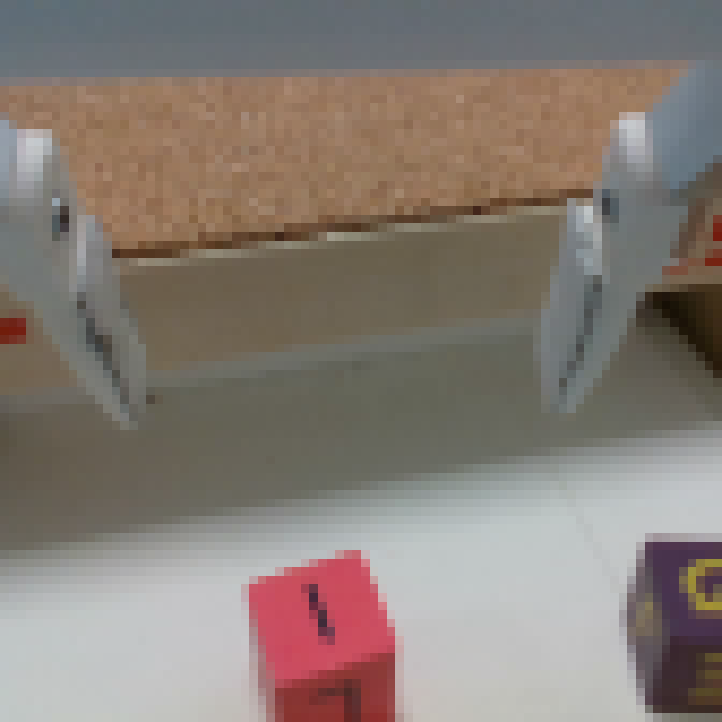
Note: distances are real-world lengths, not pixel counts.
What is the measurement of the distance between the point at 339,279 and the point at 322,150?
0.143 feet

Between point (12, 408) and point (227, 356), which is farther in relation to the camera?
point (12, 408)

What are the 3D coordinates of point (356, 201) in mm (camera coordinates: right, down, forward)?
(-4, -44, 250)

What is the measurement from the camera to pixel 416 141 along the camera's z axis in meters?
0.271

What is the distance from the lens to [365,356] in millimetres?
356

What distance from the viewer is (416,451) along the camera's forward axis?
1.049 feet

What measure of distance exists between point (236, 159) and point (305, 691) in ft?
0.484

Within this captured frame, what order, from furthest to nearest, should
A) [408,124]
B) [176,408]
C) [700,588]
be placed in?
[176,408] → [408,124] → [700,588]

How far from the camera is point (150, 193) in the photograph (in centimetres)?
24.9

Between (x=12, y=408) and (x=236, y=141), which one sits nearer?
(x=236, y=141)

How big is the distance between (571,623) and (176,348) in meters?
0.140

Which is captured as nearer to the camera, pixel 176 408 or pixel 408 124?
pixel 408 124

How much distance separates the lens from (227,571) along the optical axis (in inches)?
11.11

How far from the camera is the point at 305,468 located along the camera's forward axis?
0.314 meters

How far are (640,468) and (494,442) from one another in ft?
0.165

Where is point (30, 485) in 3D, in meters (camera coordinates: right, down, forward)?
(-0.115, 0.042, 0.309)

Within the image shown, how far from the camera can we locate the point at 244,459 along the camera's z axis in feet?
1.040

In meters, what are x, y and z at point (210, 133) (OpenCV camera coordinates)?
(-0.048, -0.069, 0.273)

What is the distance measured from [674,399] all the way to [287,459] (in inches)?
5.64

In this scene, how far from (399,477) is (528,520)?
0.150 feet

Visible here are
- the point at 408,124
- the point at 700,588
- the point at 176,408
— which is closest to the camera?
the point at 700,588

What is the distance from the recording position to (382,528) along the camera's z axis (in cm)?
29.4

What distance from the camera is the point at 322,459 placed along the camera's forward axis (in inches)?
12.48
